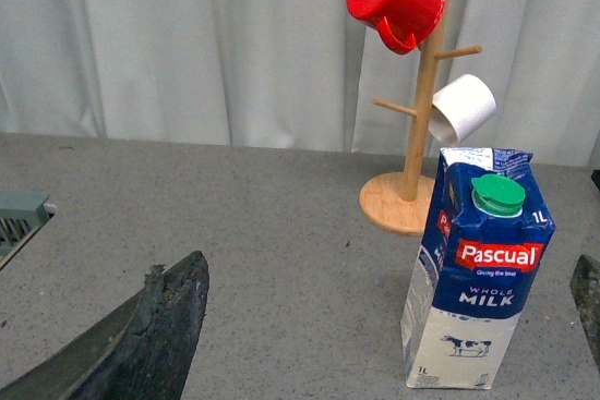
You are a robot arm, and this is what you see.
Prompt: Would the green cap at (498, 195) have a bigger row number than the white cup at (464, 102) in an image array where row 0 is the top?
Response: yes

Prompt: Could a hand that only just wraps around the green cap at (498, 195) manage to wrap around the white cup at (464, 102)?
Response: no

Prompt: On a mirror-reversed display of this view, which side of the green cap at (498, 195) would the wooden mug tree at (394, 198) show up on, left or right?
Response: right

Prompt: After the green cap at (498, 195) and the wooden mug tree at (394, 198) trade places, the green cap at (498, 195) ends up on which side of where it started in the image, left or right?
Response: left

Prompt: Which would less easily pass through a narrow gap, the white cup at (464, 102) or the green cap at (498, 195)?
Response: the white cup

Prompt: If a curtain were drawn across the photo starting from the left edge, would the white cup at (464, 102) be hidden before the centre is?
Response: no

